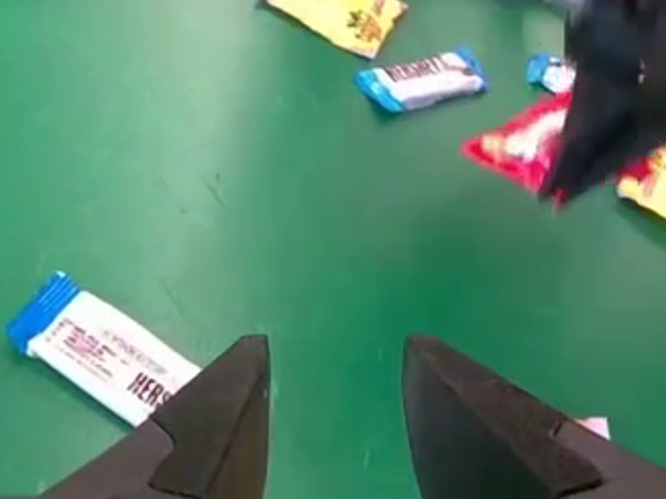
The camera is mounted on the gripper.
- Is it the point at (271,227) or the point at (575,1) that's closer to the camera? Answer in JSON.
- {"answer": "point at (575,1)"}
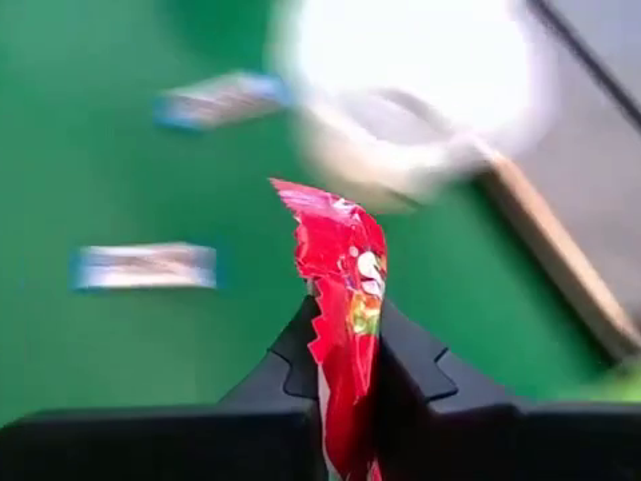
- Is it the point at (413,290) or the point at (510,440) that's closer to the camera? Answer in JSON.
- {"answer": "point at (510,440)"}
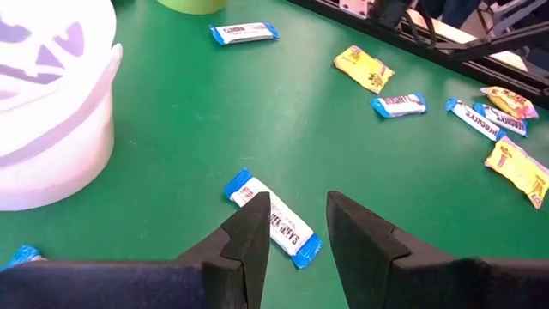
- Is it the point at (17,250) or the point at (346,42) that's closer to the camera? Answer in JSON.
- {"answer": "point at (17,250)"}
